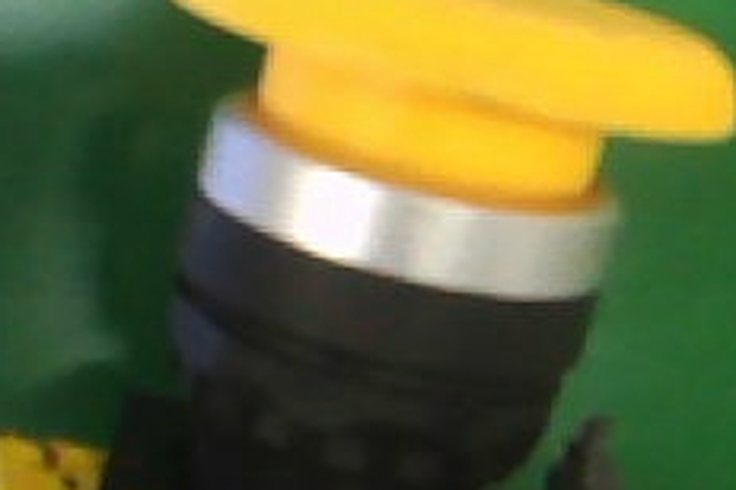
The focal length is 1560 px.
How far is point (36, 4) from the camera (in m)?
0.141
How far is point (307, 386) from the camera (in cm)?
10.5
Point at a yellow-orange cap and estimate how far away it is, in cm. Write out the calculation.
Position in the image: (431, 71)
Opposite edges: (200, 14), (697, 139)
Apparent size = sqrt((697 - 200)**2 + (139 - 14)**2) = 512 px
Actual size ~ 3.5 cm
Distance = focal length * actual size / apparent size = 1560 * 3.5 / 512 = 10.7 cm
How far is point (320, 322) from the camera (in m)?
0.104
